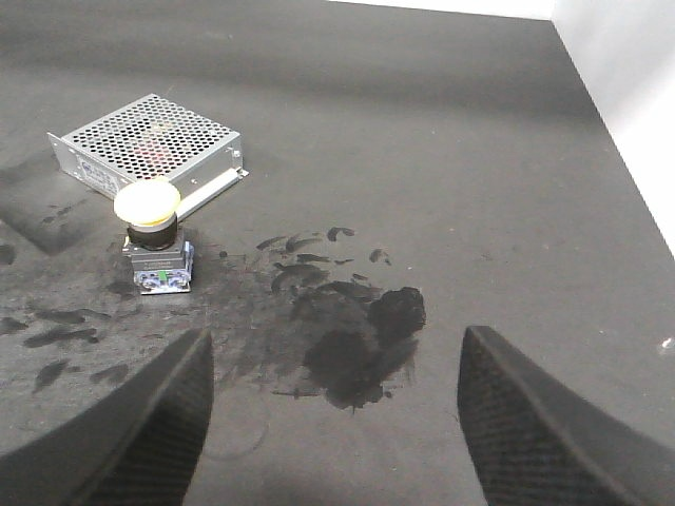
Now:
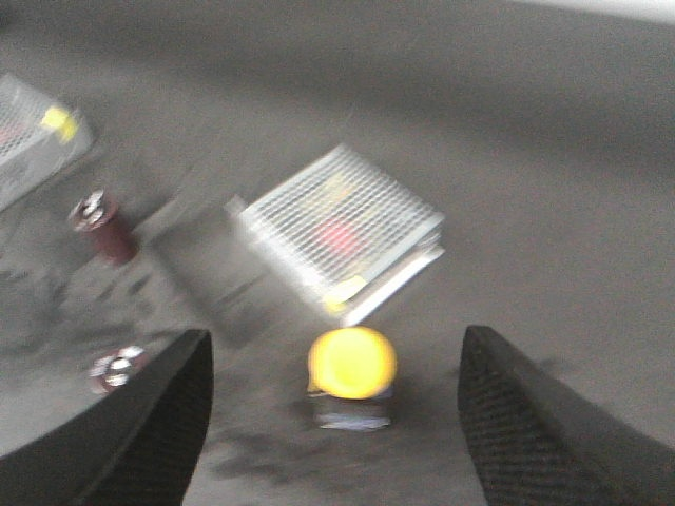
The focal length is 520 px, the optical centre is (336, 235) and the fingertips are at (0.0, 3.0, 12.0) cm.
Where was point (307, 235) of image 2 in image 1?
[120, 150]
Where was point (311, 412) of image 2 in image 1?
[129, 288]
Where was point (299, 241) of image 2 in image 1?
[112, 155]
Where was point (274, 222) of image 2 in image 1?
[89, 144]
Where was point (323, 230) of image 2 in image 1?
[135, 146]
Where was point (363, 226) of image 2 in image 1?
[172, 142]
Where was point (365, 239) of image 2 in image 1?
[174, 150]
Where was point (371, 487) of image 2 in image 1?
[182, 330]
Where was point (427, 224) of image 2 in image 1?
[229, 136]
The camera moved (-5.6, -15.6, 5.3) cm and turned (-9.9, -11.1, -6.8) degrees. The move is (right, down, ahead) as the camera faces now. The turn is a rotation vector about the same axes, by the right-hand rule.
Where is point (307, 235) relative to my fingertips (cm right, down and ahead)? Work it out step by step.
In image 1: (120, 150)
Lens distortion: small
With the camera's turn undone = (120, 150) rotated by (9.9, 11.1, 6.8) degrees = (240, 43)
Disparity in y = 43 − 235 = -192 px
Pixels from centre = 43 − 235 = -192 px
Depth = (focal length × move down − pixels from centre × move ahead) ÷ disparity = (520 × (-15.6) − (-192) × 5.3) ÷ (-192) = (-8112 − (-1017.6)) ÷ (-192) = -7094.4 ÷ (-192) = 36.9 cm
Right of the camera = (x − centre x) × depth ÷ focal length = (307 − 336) × 36.9 ÷ 520 = -2.1 cm
Down from the camera = (y − centre y) × depth ÷ focal length = (235 − 235) × 36.9 ÷ 520 = 0.0 cm
From the fingertips = (right, down, depth) − fingertips = (-2.1, 0.0, 36.9) − (0.0, 3.0, 12.0) = (-2.1, -3.0, 24.9) cm
Would closing now pinch that exact spot? no
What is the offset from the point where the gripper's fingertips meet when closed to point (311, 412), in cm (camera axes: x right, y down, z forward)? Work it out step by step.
In image 1: (129, 288)
Lens distortion: small
With the camera's turn undone = (129, 288) rotated by (9.9, 11.1, 6.8) degrees = (239, 180)
Disparity in y = 180 − 412 = -232 px
Pixels from centre = 180 − 235 = -55 px
Depth = (focal length × move down − pixels from centre × move ahead) ÷ disparity = (520 × (-15.6) − (-55) × 5.3) ÷ (-232) = (-8112 − (-291.5)) ÷ (-232) = -7820.5 ÷ (-232) = 33.7 cm
Right of the camera = (x − centre x) × depth ÷ focal length = (311 − 336) × 33.7 ÷ 520 = -1.6 cm
Down from the camera = (y − centre y) × depth ÷ focal length = (412 − 235) × 33.7 ÷ 520 = 11.5 cm
From the fingertips = (right, down, depth) − fingertips = (-1.6, 11.5, 33.7) − (0.0, 3.0, 12.0) = (-1.6, 8.5, 21.7) cm
Would closing now pinch that exact spot? no
